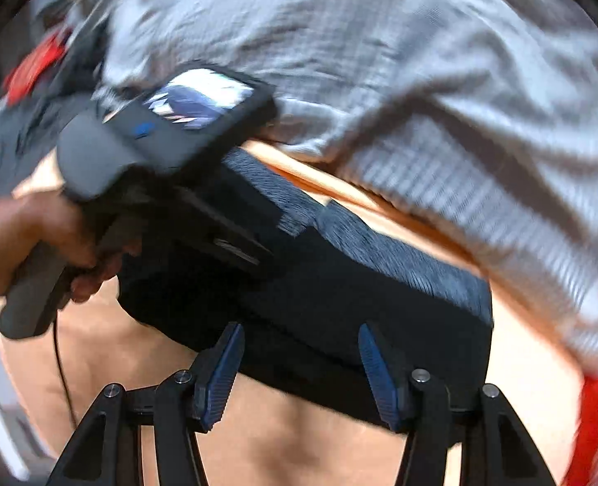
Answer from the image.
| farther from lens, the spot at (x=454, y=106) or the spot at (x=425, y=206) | The spot at (x=425, y=206). |
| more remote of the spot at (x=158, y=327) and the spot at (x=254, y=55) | The spot at (x=254, y=55). |
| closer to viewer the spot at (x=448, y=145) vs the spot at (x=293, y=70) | The spot at (x=448, y=145). |
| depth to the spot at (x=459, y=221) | 21.1 cm. |
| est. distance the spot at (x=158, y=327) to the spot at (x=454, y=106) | 31.5 cm. |
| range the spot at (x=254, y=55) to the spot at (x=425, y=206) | 25.4 cm. |
